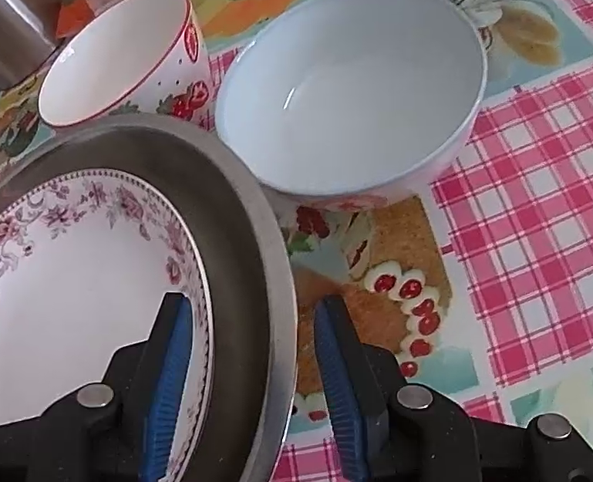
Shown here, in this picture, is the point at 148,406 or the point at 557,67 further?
the point at 557,67

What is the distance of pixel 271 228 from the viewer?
0.149 meters

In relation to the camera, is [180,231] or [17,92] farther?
[17,92]

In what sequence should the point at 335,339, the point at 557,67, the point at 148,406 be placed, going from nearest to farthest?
the point at 148,406, the point at 335,339, the point at 557,67

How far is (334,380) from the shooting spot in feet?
0.311

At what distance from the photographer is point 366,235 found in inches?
8.08

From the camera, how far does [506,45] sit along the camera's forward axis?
21.8 centimetres

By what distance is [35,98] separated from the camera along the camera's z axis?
382 mm

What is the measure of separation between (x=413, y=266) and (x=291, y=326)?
0.255 ft

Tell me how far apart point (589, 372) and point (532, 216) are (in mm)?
68

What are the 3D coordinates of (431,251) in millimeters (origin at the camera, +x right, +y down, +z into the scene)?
(56, 5, 191)

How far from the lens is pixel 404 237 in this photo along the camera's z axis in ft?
0.649

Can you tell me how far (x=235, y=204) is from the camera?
160 millimetres

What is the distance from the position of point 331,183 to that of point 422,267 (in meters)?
0.051

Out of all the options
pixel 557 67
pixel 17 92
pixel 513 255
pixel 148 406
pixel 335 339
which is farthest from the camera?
pixel 17 92

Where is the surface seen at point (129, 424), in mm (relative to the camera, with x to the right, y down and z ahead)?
(-27, 32, 73)

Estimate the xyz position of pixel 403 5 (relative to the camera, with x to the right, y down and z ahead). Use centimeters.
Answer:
(5.1, -10.4, 19.1)

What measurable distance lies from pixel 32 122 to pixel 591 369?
43.4 centimetres

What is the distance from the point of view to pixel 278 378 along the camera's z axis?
0.414 ft

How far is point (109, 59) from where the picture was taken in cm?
27.5

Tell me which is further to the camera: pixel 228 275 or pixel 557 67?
pixel 557 67
